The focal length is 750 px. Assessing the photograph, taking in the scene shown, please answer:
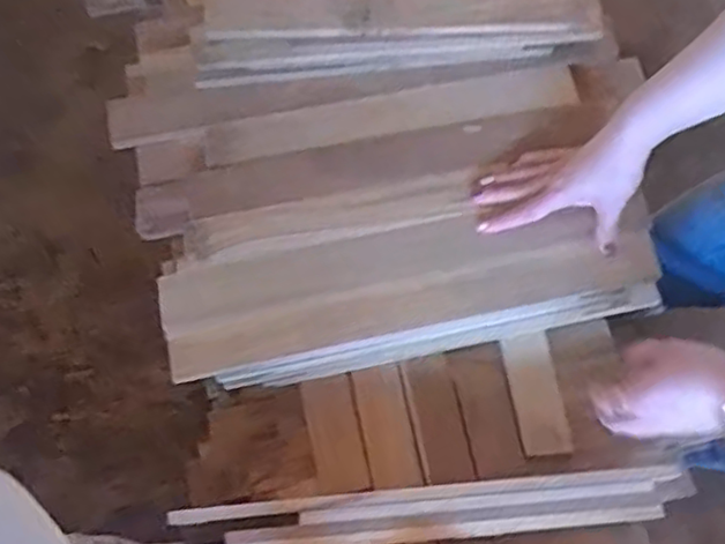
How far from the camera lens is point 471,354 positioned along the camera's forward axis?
732 millimetres

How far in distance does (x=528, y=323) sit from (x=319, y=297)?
0.203 metres

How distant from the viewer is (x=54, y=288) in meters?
1.389

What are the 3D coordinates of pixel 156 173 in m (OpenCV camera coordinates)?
(-0.185, -0.089, 0.702)

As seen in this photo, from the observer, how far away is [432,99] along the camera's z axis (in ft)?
2.362

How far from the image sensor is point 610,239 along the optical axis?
63.9 cm

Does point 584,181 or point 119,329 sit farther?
point 119,329

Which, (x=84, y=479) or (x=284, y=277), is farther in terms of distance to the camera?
(x=84, y=479)

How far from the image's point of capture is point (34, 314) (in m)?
1.381

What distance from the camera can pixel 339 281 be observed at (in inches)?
25.36

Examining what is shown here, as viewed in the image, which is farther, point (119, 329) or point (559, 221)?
point (119, 329)

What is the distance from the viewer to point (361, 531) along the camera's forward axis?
2.085 feet

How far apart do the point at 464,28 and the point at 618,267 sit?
0.255 meters

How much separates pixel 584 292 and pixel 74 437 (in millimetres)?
969

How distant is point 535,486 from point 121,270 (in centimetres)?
97.3

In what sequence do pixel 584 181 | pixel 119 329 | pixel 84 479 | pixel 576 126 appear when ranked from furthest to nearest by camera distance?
pixel 119 329, pixel 84 479, pixel 576 126, pixel 584 181

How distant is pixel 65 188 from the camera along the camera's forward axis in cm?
138.9

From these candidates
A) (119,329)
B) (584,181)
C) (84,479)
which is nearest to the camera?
(584,181)

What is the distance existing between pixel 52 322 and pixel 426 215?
93.9cm

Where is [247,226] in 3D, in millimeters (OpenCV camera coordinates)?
(-99, -39, 668)

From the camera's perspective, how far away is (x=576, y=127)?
2.263 feet

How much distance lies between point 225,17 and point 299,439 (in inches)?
15.37

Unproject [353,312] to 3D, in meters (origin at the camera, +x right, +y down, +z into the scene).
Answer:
(-0.007, 0.034, 0.633)
